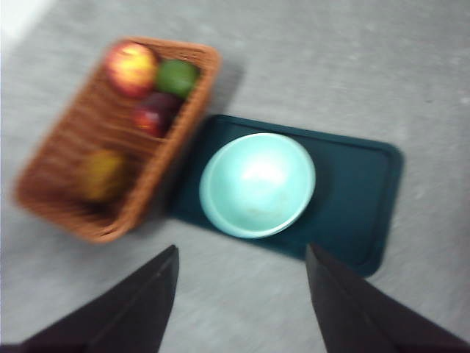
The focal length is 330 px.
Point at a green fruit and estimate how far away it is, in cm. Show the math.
Location: (176, 77)
Opposite edges: (171, 93), (182, 61)
Span in pixels = sqrt((182 - 171)**2 + (93 - 61)**2) = 34 px
Actual span ~ 4.8 cm
Depth = focal length * actual span / span in pixels = 330 * 4.8 / 34 = 46.6 cm
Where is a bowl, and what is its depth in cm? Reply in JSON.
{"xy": [258, 184], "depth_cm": 41.8}
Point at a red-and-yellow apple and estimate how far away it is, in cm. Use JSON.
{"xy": [131, 68], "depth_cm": 47.7}
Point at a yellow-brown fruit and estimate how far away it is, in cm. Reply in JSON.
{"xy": [102, 174], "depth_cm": 41.3}
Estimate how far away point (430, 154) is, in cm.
38.9
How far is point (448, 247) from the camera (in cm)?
34.2
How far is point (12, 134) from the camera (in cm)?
57.5
